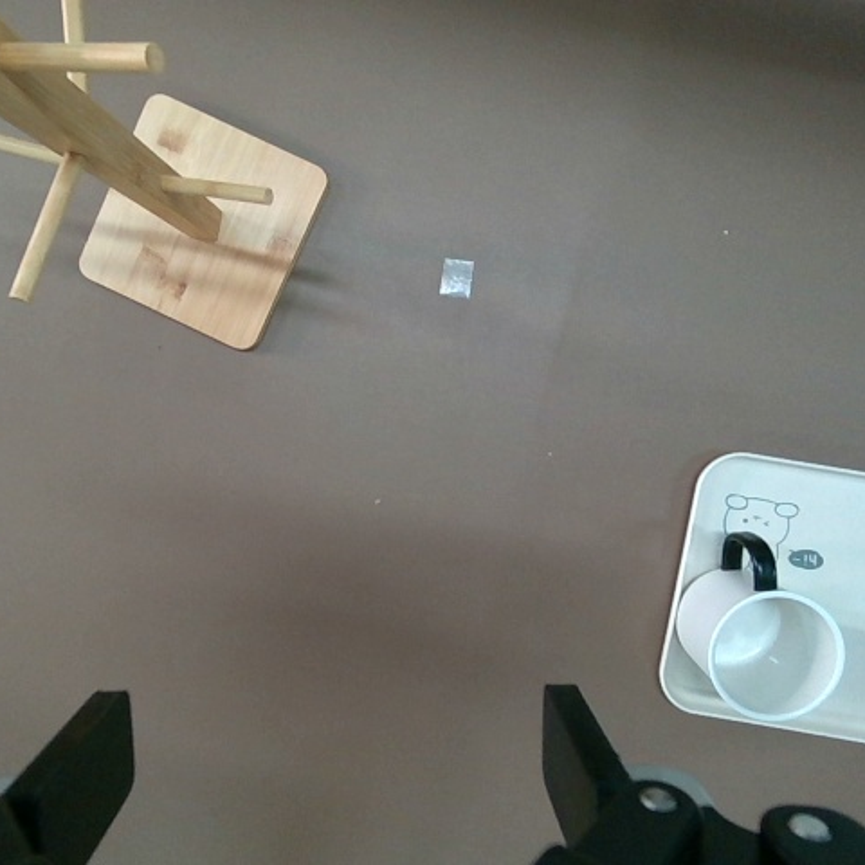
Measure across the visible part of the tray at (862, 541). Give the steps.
True size ≈ 21.9 cm
Edge pixels: (804, 732), (848, 471)
Size in the image = √((848 - 804)² + (732 - 471)²) = 265 px
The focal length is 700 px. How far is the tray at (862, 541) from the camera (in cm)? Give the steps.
Depth = focal length × true size / size in the image = 700 × 21.9 / 265 = 57.8 cm
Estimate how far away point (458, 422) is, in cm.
57.0
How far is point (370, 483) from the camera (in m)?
0.576
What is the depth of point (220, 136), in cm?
55.5
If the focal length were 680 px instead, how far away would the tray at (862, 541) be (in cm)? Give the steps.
Depth = focal length × true size / size in the image = 680 × 21.9 / 265 = 56.2 cm
